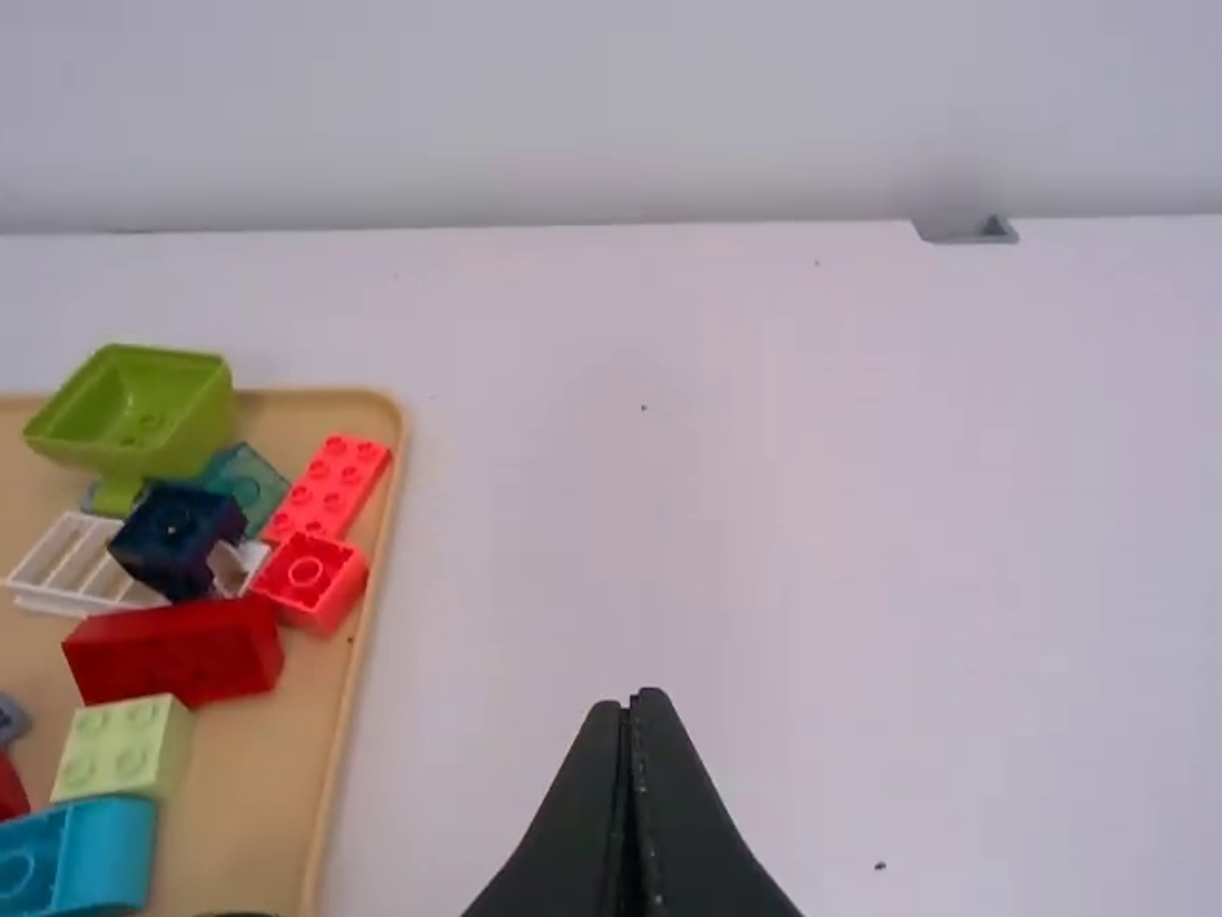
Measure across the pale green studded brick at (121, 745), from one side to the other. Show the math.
Physical size ≈ 3.1 cm
Opposite edges: (120, 703), (123, 793)
Size in the image = √((123 − 120)² + (793 − 703)²) = 90 px
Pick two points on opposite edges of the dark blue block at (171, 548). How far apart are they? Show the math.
Physical size ≈ 3.9 cm
Opposite edges: (151, 586), (204, 489)
Size in the image = √((204 − 151)² + (586 − 489)²) = 111 px
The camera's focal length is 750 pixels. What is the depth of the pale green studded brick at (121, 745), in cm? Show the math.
Depth = focal length × physical size ÷ size in the image = 750 × 3.1 ÷ 90 = 25.8 cm
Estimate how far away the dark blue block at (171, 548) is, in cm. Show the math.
Depth = focal length × physical size ÷ size in the image = 750 × 3.9 ÷ 111 = 26.4 cm
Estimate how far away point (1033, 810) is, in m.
0.257
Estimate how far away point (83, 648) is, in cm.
25.4
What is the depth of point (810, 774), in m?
0.265
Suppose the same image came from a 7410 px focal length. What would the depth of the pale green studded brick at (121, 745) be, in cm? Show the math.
Depth = focal length × physical size ÷ size in the image = 7410 × 3.1 ÷ 90 = 255.2 cm
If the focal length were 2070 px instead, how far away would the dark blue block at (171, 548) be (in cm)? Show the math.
Depth = focal length × physical size ÷ size in the image = 2070 × 3.9 ÷ 111 = 72.7 cm
